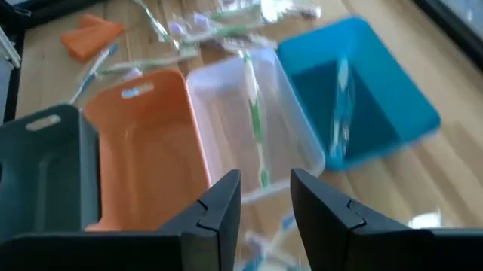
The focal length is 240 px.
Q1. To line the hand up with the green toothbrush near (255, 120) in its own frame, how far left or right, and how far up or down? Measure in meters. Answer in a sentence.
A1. The alignment correction needed for the green toothbrush near (255, 120) in gripper coordinates is 0.001 m right and 0.037 m down.

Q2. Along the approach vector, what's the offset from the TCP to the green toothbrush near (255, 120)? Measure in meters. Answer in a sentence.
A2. In the gripper's forward direction, the gap from the tips to the green toothbrush near (255, 120) measures 0.210 m.

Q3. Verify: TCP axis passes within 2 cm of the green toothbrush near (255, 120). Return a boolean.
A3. false

